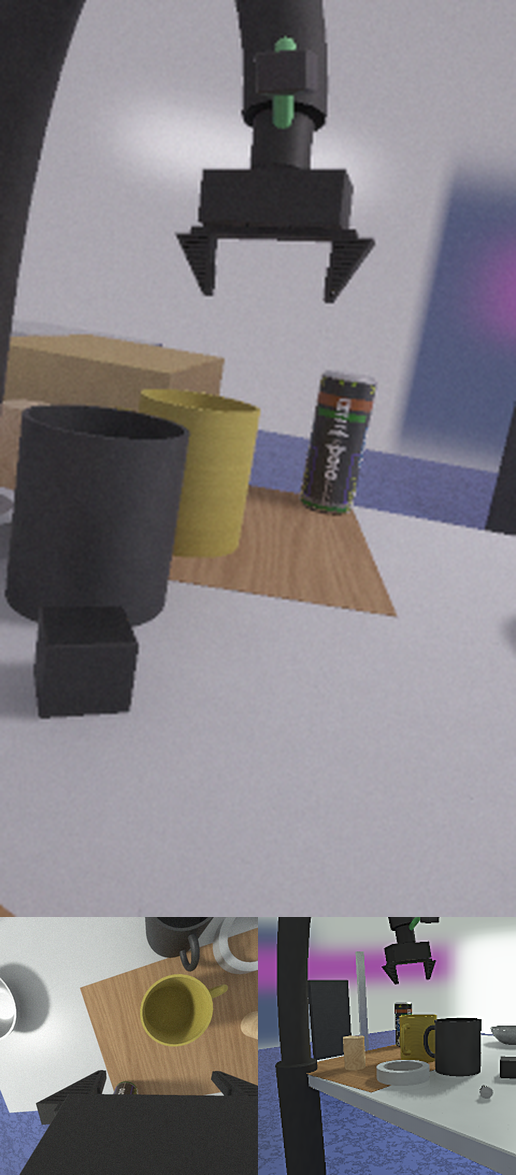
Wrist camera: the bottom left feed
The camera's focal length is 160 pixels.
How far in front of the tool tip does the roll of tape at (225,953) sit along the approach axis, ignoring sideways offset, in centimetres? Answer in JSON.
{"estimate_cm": 16.6}
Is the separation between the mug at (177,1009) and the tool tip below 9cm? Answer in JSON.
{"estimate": false}
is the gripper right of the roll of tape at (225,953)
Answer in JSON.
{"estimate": false}
